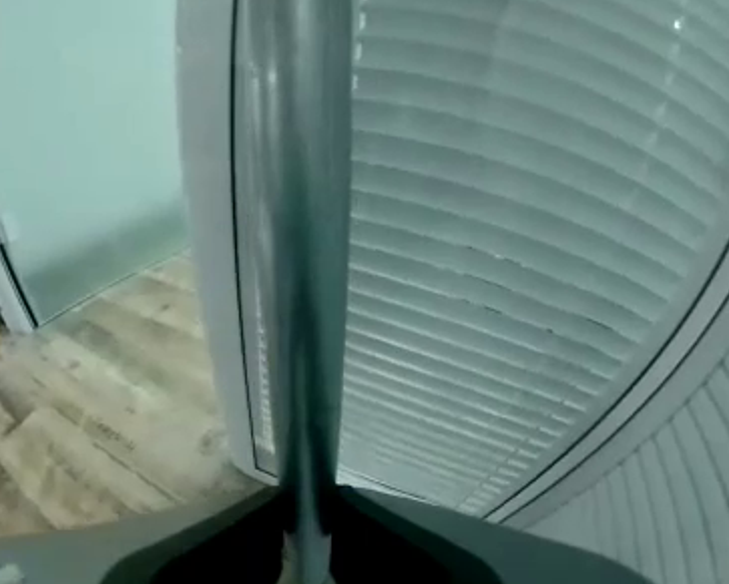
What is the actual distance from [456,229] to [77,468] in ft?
2.534

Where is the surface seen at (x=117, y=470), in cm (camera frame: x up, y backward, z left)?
(-34.6, -41.2, 48.5)

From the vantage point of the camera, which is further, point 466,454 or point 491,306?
point 466,454

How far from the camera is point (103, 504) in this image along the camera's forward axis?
0.346 metres

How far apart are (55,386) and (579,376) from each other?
104.9 centimetres

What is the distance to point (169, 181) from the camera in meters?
1.095

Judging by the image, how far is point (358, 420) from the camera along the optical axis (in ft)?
1.214

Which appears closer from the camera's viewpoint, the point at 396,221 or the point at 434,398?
the point at 396,221

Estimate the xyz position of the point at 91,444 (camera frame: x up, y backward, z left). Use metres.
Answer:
(-0.313, -0.435, 0.580)

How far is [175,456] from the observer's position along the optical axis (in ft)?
1.587

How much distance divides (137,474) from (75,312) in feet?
2.368

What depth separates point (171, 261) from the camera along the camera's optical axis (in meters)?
1.168

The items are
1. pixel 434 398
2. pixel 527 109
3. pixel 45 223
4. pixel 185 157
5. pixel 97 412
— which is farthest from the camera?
pixel 45 223

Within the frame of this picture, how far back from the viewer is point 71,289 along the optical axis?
774 mm

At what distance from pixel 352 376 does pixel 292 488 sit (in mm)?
257

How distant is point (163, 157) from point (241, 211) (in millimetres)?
1136

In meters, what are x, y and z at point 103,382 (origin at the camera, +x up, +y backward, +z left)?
(-0.213, -0.578, 0.663)

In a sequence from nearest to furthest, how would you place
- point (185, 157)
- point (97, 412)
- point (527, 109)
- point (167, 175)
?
point (527, 109) < point (185, 157) < point (97, 412) < point (167, 175)

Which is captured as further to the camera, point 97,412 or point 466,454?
point 97,412

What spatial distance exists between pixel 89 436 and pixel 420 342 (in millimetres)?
716

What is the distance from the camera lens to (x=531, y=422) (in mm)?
300

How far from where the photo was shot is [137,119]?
856mm

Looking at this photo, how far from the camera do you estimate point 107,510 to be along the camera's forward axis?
0.340m
